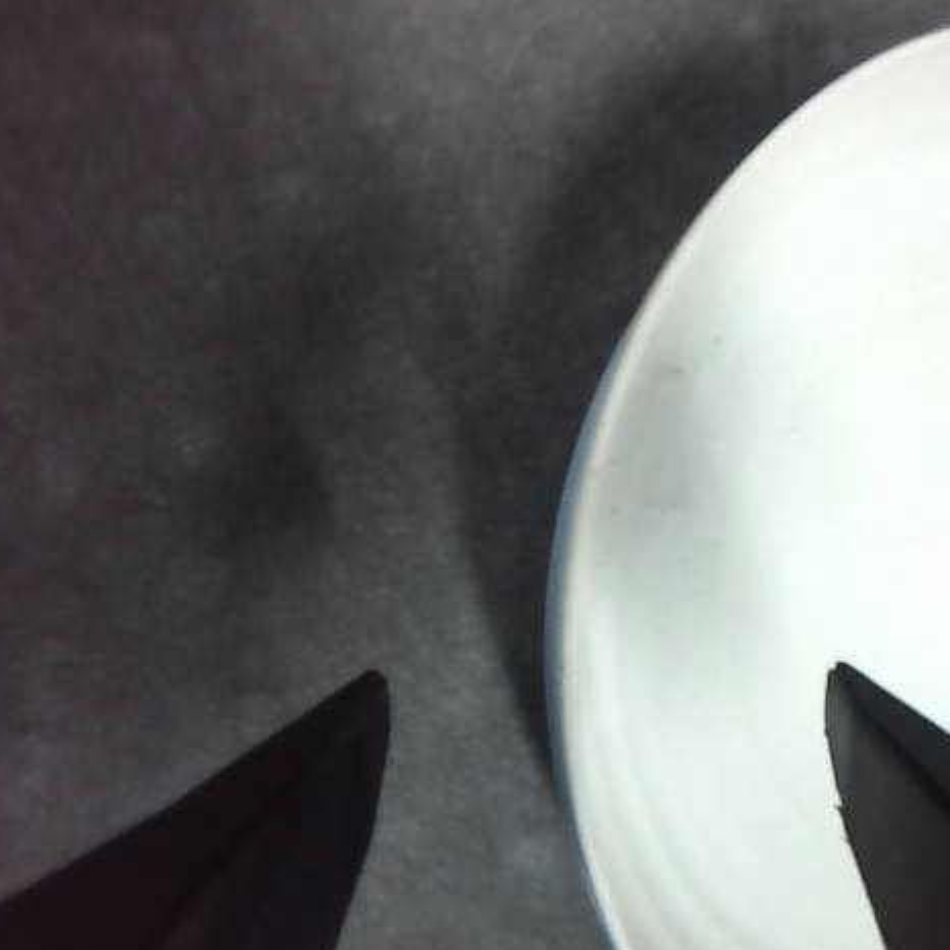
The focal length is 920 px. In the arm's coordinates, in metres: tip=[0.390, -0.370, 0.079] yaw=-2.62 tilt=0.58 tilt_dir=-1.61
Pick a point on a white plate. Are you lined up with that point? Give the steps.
White plate: at (922, 494)
Going straight down, the gripper lands at: (556, 675)
Gap right in the image ~ 0.081 m
Gap up in the image ~ 0.033 m
Image right, in the arm's axes = (cos(yaw), sin(yaw)) = (cos(-2.62), sin(-2.62)) = (-0.867, -0.498)
Image up, in the arm's axes = (-sin(yaw), cos(yaw)) = (0.498, -0.867)
Move = gap right * image right + gap up * image up = 0.081 * (-0.867, -0.498) + 0.033 * (0.498, -0.867) = (-0.054, -0.069) m
Goal = tip + move = (0.390, -0.370) + (-0.054, -0.069) = (0.336, -0.439) m
Distance to move = sqrt((-0.054)**2 + (-0.069)**2) = 0.088 m
Lined up (within 0.02 m)? 0.088 >= 0.02, so no
